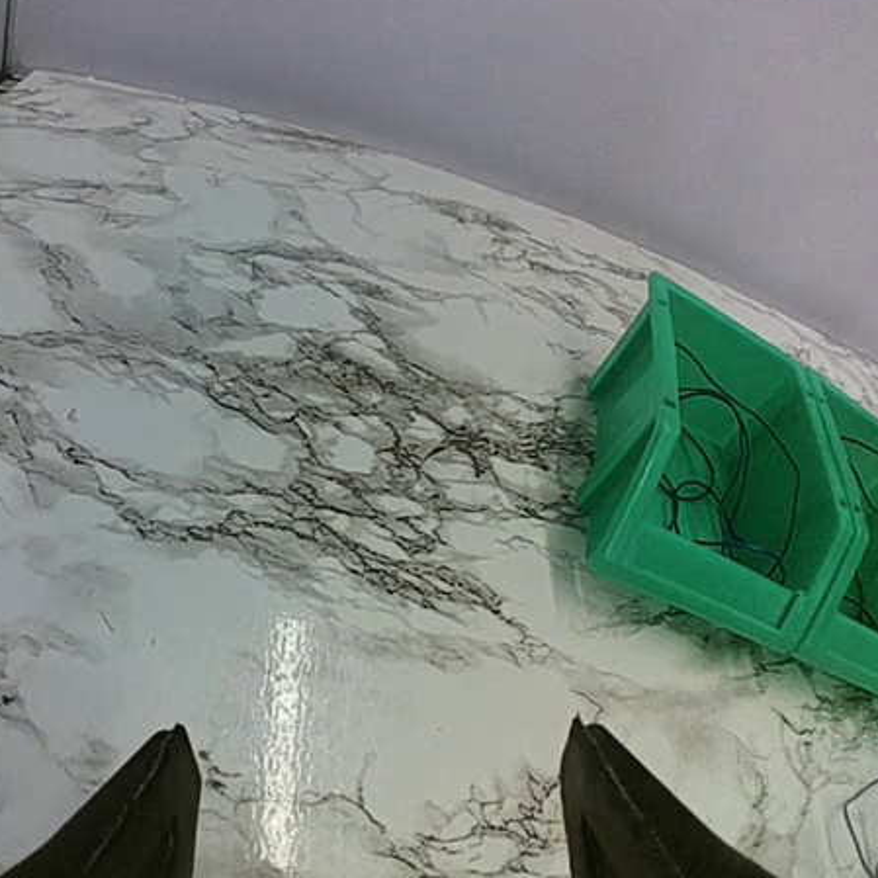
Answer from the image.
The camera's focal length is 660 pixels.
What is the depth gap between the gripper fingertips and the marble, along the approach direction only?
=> 7.5 in
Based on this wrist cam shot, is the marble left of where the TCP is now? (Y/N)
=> Y
